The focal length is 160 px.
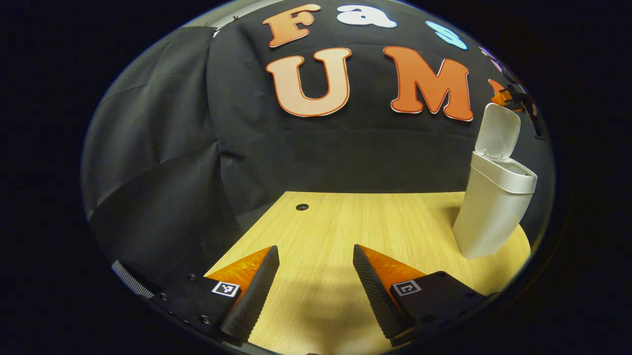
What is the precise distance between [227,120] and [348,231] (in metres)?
0.576

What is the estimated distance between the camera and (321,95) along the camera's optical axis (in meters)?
0.396

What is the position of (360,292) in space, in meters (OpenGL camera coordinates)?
(0.079, -0.225, -0.206)

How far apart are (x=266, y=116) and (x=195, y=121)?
0.869 ft

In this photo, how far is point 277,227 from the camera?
16.95 inches

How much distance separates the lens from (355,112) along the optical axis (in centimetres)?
40.1

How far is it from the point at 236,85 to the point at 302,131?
1.084 ft

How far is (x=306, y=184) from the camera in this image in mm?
569

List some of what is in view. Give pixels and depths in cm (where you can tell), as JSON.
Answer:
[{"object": "bin", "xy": [489, 211]}, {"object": "bare wooden tabletop", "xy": [345, 227], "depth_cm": 40.2}]

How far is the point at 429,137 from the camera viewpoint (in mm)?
370

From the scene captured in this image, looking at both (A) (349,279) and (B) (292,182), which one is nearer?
(A) (349,279)

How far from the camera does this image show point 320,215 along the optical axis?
0.466 metres

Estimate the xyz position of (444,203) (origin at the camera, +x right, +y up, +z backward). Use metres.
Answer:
(0.432, -0.087, -0.396)

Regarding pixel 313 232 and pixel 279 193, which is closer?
pixel 313 232

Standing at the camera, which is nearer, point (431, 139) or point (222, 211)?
point (431, 139)

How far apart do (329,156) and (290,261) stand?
1.177 ft

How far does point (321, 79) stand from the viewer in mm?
370

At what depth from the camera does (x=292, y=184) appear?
0.581 meters
